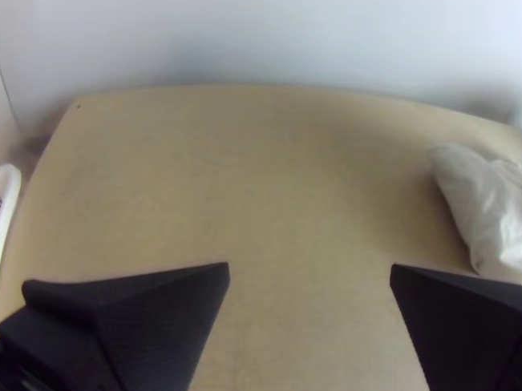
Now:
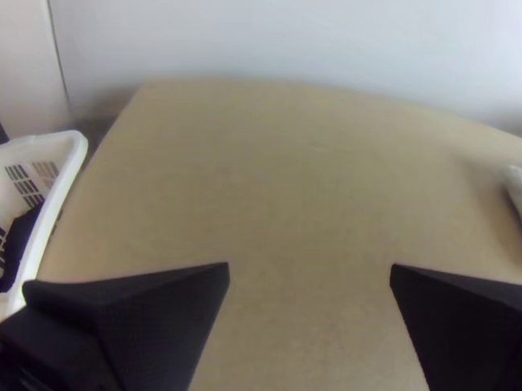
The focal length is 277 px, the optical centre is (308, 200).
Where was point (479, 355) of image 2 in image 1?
on the gripper
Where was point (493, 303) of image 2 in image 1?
on the gripper
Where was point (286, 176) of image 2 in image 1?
[194, 193]
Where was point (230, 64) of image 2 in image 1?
[157, 68]
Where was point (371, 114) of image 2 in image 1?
[295, 108]
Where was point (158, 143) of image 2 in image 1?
[79, 169]
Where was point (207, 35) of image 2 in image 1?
[130, 42]
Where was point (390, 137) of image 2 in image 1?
[314, 133]
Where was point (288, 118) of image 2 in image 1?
[202, 126]
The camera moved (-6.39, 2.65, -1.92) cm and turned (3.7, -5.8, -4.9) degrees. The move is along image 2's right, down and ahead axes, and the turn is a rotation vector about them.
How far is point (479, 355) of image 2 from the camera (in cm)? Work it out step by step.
In image 1: it moves with the camera, so can't triangulate
Estimated depth ≈ 5.2 cm
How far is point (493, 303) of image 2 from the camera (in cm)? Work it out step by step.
In image 1: it moves with the camera, so can't triangulate
Estimated depth ≈ 5.1 cm
